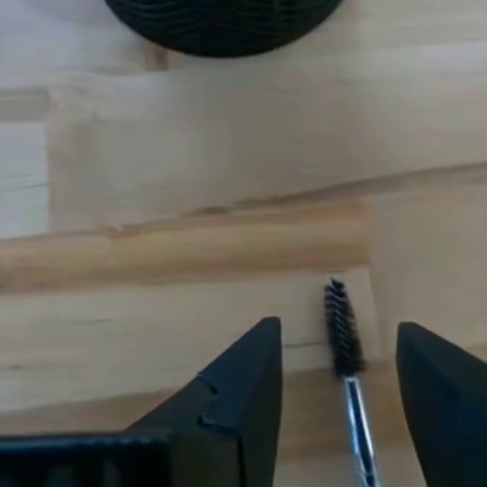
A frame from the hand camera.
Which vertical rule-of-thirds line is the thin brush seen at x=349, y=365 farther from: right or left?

left

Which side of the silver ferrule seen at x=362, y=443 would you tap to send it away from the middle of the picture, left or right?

left

